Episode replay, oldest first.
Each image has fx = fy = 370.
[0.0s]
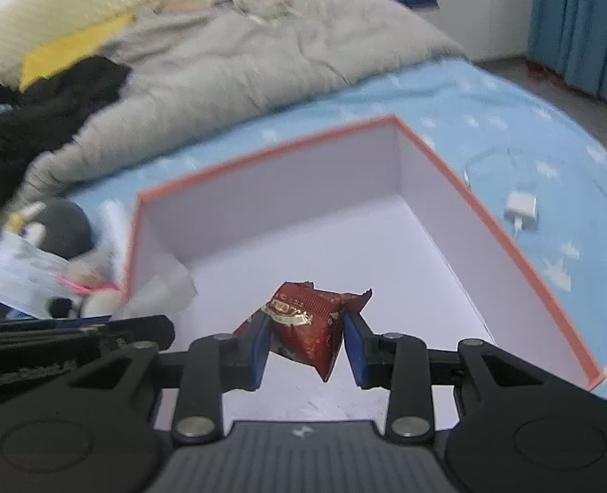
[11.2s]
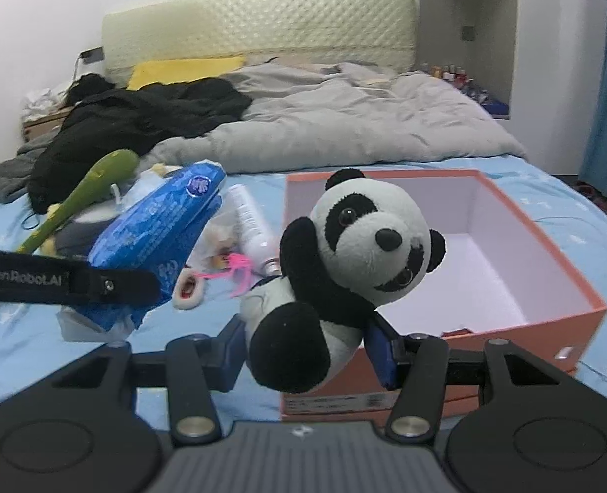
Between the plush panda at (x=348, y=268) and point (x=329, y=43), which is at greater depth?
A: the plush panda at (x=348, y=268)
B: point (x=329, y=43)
B
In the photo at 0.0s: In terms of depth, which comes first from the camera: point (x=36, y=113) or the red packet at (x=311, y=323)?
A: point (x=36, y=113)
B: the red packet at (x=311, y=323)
B
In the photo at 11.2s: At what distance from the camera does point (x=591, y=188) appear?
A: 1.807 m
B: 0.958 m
A
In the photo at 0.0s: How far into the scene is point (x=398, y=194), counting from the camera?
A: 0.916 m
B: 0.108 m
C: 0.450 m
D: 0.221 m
C
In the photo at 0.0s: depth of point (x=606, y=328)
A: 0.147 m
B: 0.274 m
B
